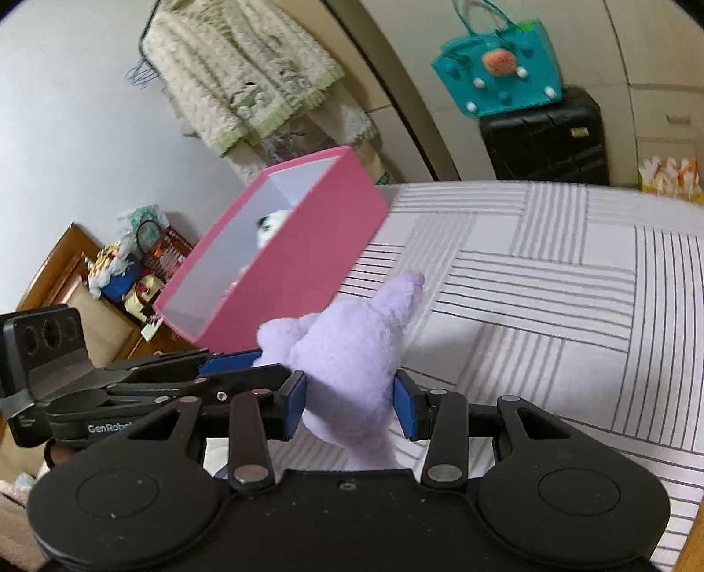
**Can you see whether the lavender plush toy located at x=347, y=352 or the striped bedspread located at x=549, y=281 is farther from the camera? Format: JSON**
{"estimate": "striped bedspread"}

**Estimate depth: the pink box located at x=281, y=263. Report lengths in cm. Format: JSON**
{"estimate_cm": 32.3}

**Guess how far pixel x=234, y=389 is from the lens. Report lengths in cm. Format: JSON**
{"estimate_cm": 14.5}

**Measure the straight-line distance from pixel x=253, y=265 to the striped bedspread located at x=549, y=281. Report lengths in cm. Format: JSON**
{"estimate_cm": 26.8}

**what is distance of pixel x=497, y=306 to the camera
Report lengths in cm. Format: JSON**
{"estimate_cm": 25.9}

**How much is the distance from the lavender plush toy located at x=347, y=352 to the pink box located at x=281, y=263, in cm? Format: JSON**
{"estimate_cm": 20.1}

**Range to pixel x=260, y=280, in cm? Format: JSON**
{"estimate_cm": 30.9}

